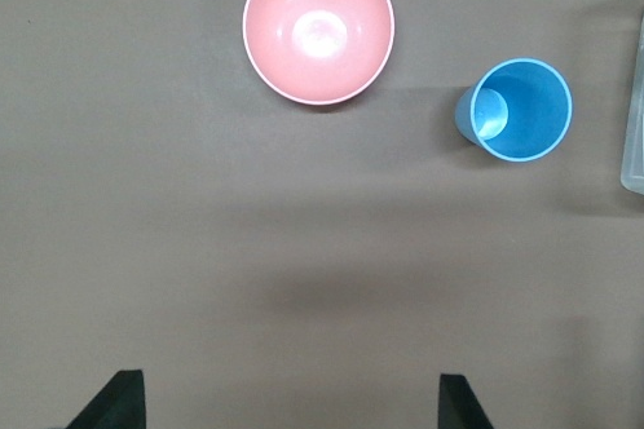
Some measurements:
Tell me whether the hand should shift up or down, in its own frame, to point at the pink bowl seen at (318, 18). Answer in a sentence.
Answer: Go up.
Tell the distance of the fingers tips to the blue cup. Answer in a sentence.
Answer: That's about 405 millimetres.
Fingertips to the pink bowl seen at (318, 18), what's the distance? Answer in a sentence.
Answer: Distance is 397 millimetres.
